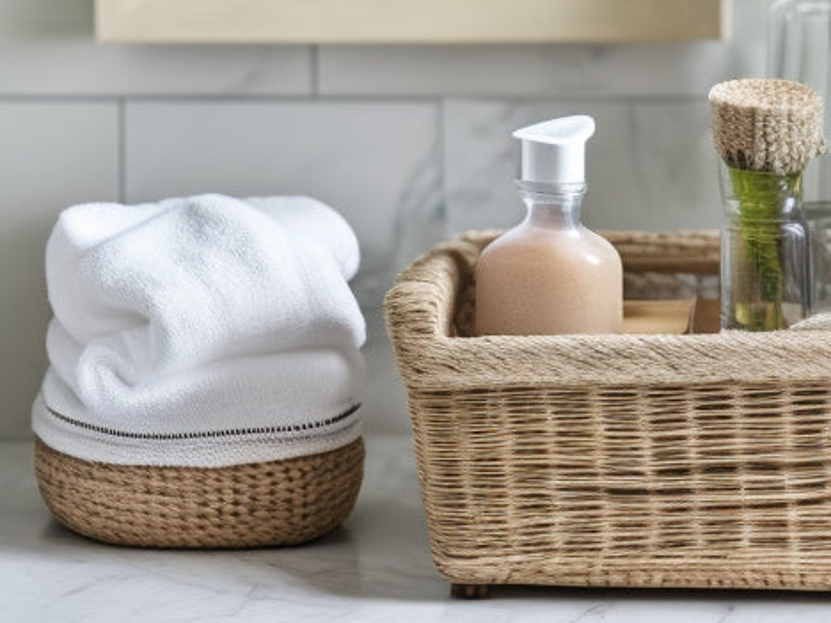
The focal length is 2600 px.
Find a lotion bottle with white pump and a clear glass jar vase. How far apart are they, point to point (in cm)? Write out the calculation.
Lotion bottle with white pump: at (551, 247), depth: about 99.8 cm
Clear glass jar vase: at (764, 251), depth: about 101.6 cm
Offset in the image plane: about 8.5 cm
Depth offset = 101.6 - 99.8 = 1.8 cm
Total distance = sqrt(offset in the image plane^2 + depth offset^2) = sqrt(8.5^2 + 1.8^2) = 8.7 cm
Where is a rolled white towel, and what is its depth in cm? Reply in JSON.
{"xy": [199, 331], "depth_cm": 100.2}
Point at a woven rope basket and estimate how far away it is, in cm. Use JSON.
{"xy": [203, 497], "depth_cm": 101.3}
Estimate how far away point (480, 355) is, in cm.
94.8
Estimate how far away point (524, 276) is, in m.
0.997
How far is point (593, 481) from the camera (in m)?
0.956
